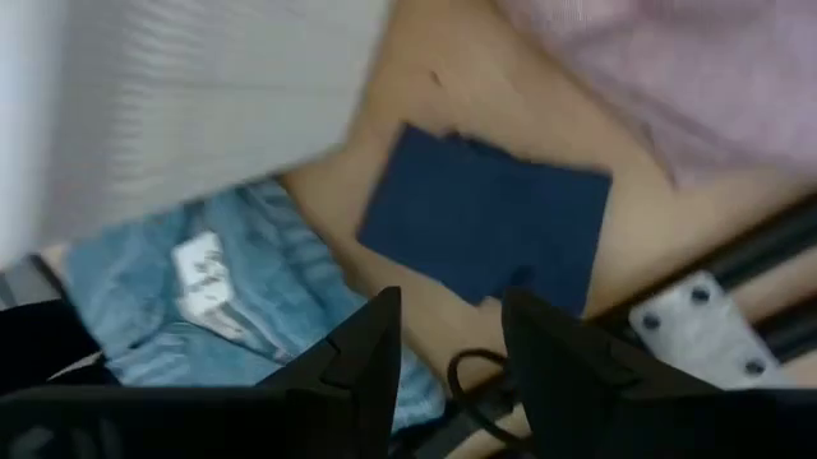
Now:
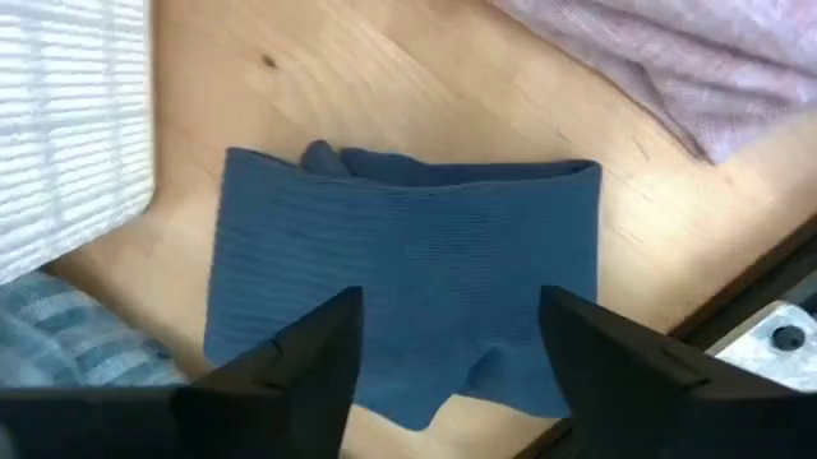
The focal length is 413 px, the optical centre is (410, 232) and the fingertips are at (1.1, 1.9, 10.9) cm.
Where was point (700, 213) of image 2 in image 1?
[668, 220]
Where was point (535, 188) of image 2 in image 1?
[573, 184]
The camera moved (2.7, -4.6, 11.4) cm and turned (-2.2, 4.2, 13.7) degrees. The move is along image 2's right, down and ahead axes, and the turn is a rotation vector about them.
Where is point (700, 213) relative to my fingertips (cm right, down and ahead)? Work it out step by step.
In image 1: (668, 220)
Lens distortion: small
Corrected for the turn = (668, 220) rotated by (2.2, -4.2, -13.7) degrees = (617, 150)
Disparity in x = 617 - 700 = -83 px
Pixels from centre = 617 - 410 = 207 px
Depth = (focal length * move right - pixels from centre * move ahead) / disparity = (413 * 2.7 - 207 * 11.4) / (-83) = (1115.1 - 2359.8) / (-83) = -1244.7 / (-83) = 15.0 cm
Right of the camera = (x - centre x) * depth / focal length = (700 - 410) * 15.0 / 413 = 10.5 cm
Down from the camera = (y - centre y) * depth / focal length = (213 - 232) * 15.0 / 413 = -0.7 cm
Offset = (right, down, depth) - fingertips = (10.5, -0.7, 15.0) - (1.1, 1.9, 10.9) = (9.4, -2.6, 4.1) cm
If I closed now, would that point be between the fingertips? no
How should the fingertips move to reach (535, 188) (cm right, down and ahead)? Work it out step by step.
In image 1: (573, 184)
Lens distortion: small
Corrected for the turn = (573, 184) rotated by (2.2, -4.2, -13.7) degrees = (523, 136)
Disparity in y = 136 - 188 = -52 px
Pixels from centre = 136 - 232 = -96 px
Depth = (focal length * move down - pixels from centre * move ahead) / disparity = (413 * (-4.6) - (-96) * 11.4) / (-52) = (-1899.8 - (-1094.4)) / (-52) = -805.4 / (-52) = 15.5 cm
Right of the camera = (x - centre x) * depth / focal length = (535 - 410) * 15.5 / 413 = 4.7 cm
Down from the camera = (y - centre y) * depth / focal length = (188 - 232) * 15.5 / 413 = -1.7 cm
Offset = (right, down, depth) - fingertips = (4.7, -1.7, 15.5) - (1.1, 1.9, 10.9) = (3.6, -3.6, 4.6) cm
If I closed now, would that point be between the fingertips? no
